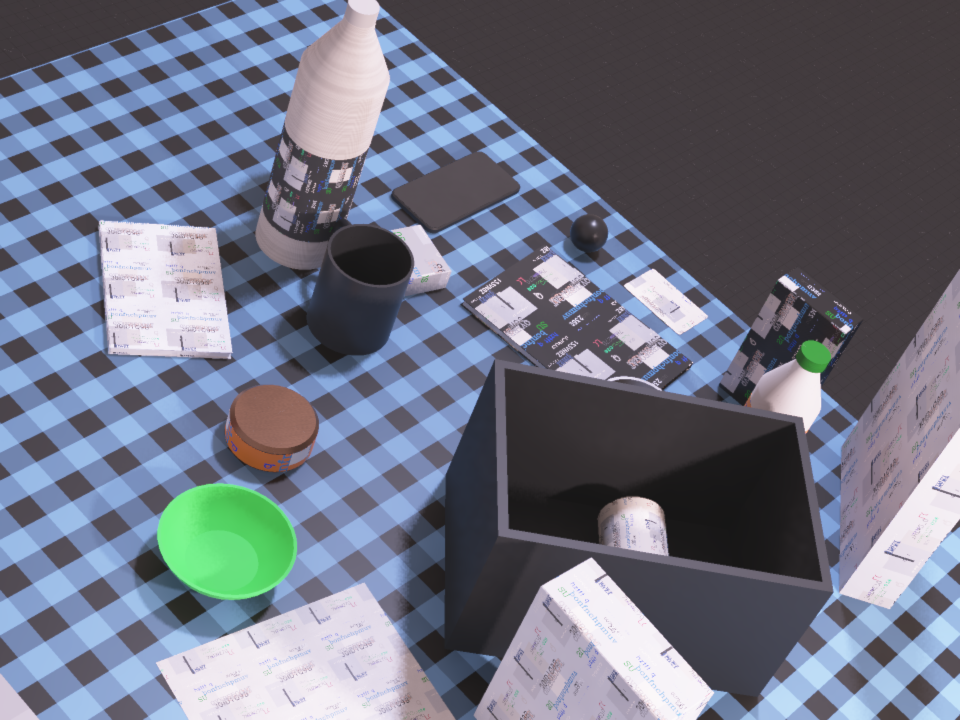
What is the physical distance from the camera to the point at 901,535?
66.59 inches

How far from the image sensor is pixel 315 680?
5.012 ft

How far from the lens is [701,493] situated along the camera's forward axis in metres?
1.734

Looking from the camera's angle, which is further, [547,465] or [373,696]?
[547,465]

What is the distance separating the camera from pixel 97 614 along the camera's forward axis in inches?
59.50

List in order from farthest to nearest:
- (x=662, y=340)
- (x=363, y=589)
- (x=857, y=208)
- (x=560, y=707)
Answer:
1. (x=857, y=208)
2. (x=662, y=340)
3. (x=363, y=589)
4. (x=560, y=707)

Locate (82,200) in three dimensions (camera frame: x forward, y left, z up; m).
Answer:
(1.837, 0.409, 0.164)

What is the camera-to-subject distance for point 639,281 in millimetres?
1994

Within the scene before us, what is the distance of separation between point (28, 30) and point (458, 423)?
2.008m

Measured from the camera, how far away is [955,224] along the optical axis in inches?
152.68

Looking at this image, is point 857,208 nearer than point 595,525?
No

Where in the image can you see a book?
(163, 291)

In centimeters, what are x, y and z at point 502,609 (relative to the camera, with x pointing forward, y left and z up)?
(154.4, -1.9, -21.6)

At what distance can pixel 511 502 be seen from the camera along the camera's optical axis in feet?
5.644

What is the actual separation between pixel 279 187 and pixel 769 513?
58.3 cm

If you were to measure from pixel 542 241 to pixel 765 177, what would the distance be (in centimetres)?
190.0

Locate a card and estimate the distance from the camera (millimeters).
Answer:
(666,301), 1984 millimeters

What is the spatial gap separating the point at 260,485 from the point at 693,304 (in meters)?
0.586

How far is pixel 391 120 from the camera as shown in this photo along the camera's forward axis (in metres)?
2.064
